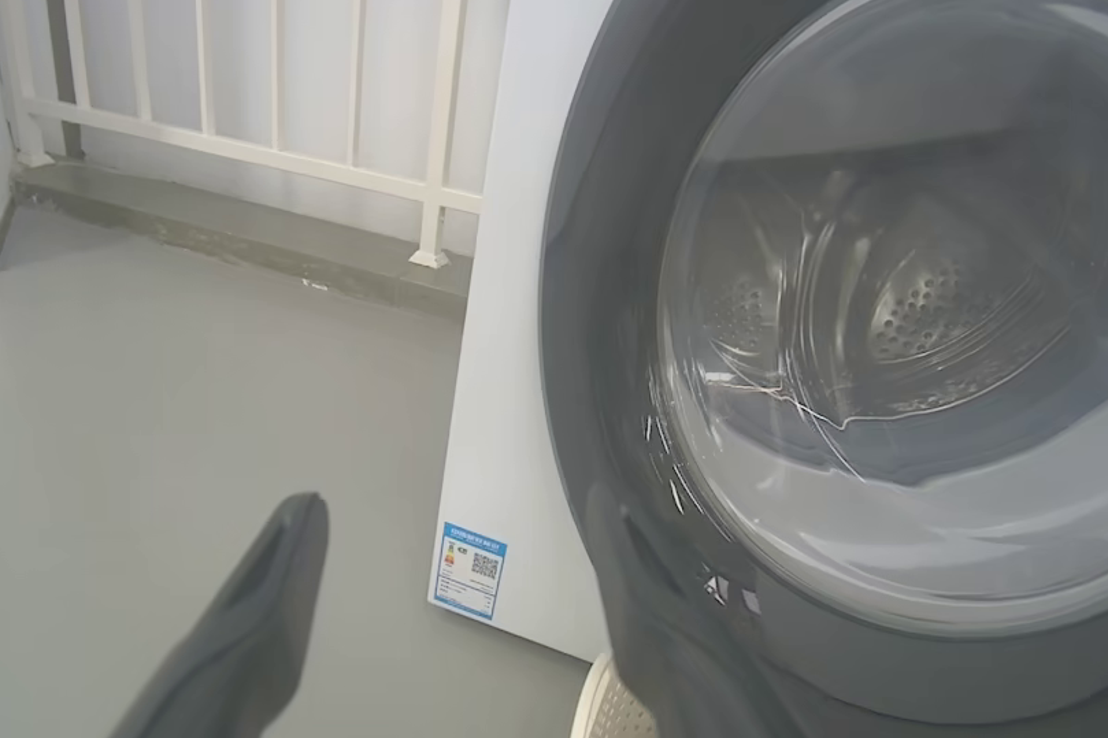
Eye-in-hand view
The blue sticker is roughly 0.067 m across.
Comparing the door with the white railing, the object at greater depth is the white railing.
